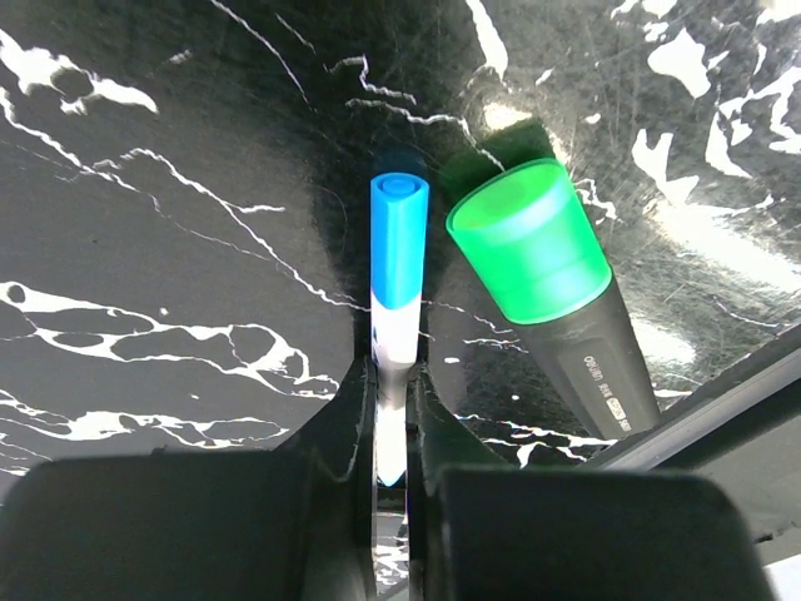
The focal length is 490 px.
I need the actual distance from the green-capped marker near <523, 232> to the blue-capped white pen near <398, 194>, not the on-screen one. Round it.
0.03 metres.
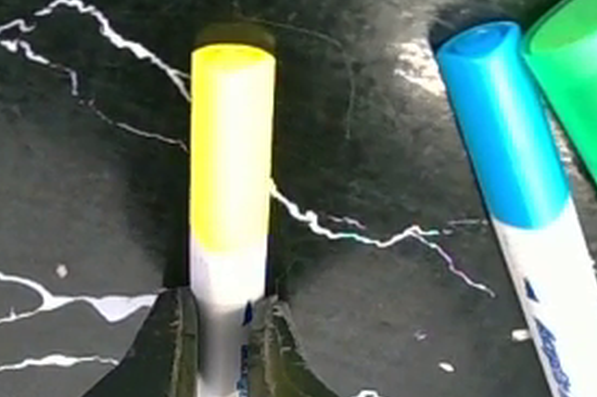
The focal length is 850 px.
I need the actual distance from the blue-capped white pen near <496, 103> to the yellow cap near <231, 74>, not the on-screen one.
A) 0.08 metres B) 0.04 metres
B)
